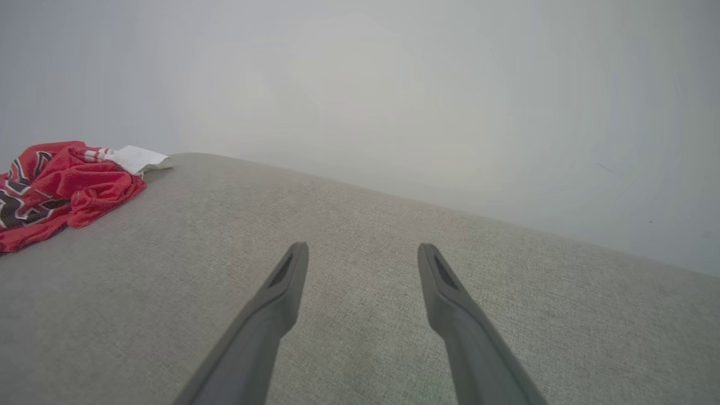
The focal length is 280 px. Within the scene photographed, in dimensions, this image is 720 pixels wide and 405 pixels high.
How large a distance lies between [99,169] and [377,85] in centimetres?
39.5

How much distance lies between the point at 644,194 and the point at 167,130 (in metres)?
1.00

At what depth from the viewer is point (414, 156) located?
0.47 m

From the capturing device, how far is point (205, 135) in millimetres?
700

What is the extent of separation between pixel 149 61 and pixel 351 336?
0.81m

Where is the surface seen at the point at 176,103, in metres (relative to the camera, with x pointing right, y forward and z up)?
(-0.456, 0.690, 0.246)

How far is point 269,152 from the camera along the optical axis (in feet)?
2.06

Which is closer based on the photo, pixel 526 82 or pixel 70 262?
pixel 70 262

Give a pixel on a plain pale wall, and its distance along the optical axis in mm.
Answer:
[394,84], 421 mm

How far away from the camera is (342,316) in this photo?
0.650ft

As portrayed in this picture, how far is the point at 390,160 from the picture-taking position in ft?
1.62

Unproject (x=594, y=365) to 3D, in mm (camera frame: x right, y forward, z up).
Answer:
(143, 163, -99)

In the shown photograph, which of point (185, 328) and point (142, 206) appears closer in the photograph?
point (185, 328)

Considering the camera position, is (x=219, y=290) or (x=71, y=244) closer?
(x=219, y=290)

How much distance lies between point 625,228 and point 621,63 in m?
0.22

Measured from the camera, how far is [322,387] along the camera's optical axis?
161 millimetres

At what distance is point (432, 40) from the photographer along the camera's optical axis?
0.37 meters

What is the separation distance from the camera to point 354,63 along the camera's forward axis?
17.01 inches
